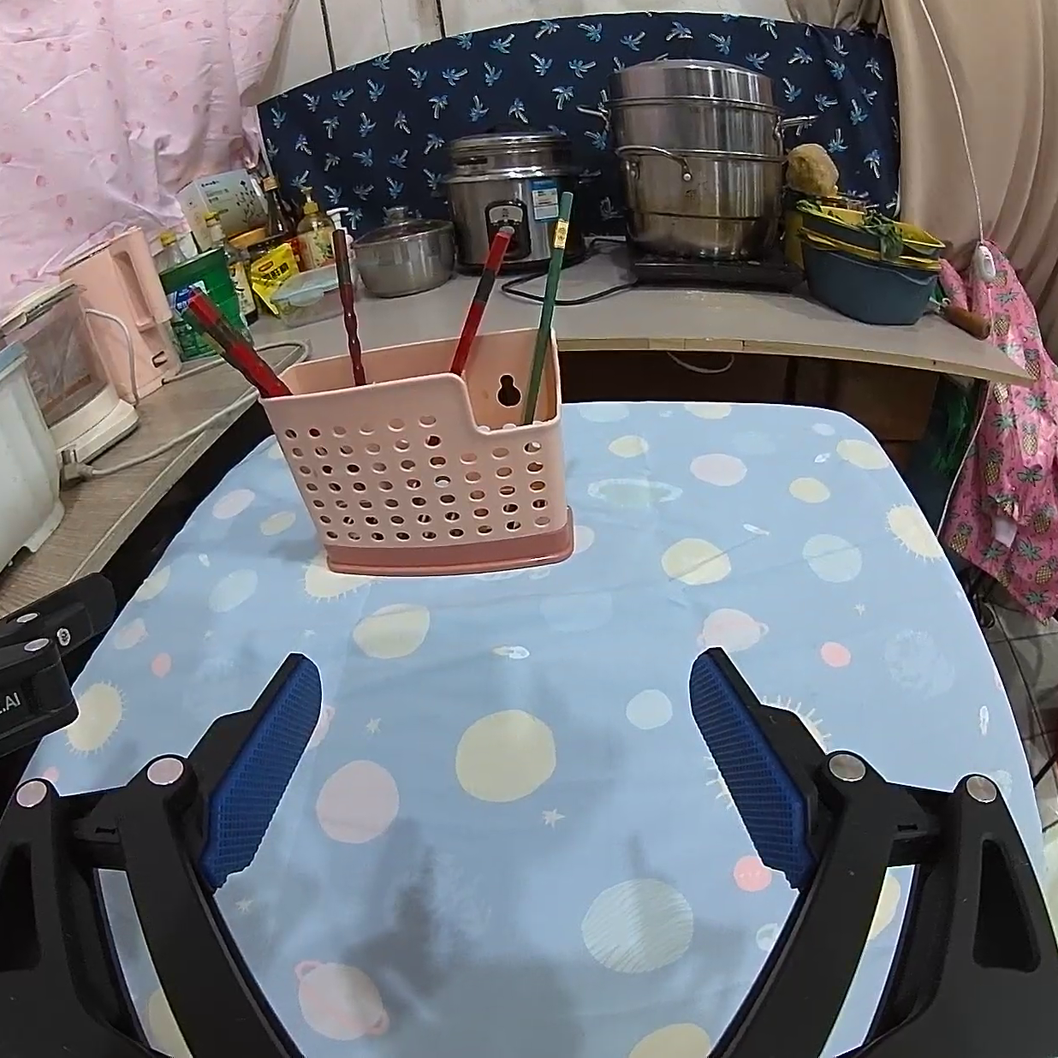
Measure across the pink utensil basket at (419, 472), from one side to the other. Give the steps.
True size: about 16.1 cm
Opposite edges: (404, 345), (434, 575)
Apparent size = sqrt((434 - 404)^2 + (575 - 345)^2) = 232 px
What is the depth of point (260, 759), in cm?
7.5
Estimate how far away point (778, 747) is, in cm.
7.1
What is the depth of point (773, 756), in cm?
6.9
